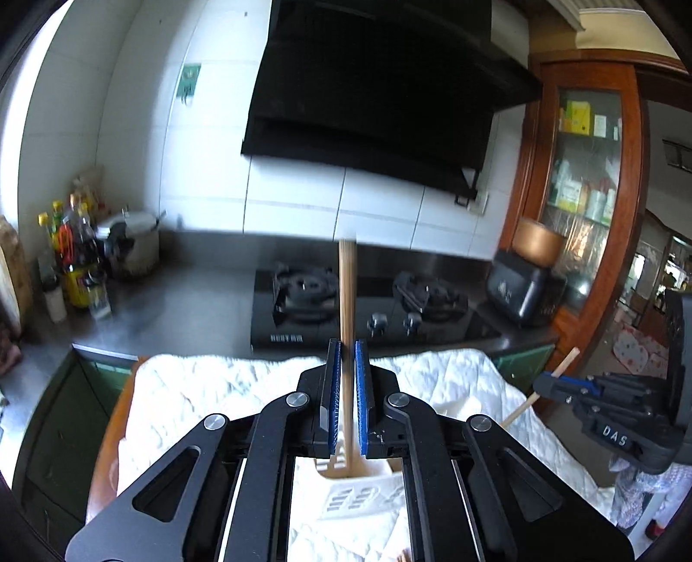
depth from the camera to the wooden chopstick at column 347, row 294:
11.2 cm.
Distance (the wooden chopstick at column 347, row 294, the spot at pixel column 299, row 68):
82.1 cm.
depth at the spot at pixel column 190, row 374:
37.3 cm.
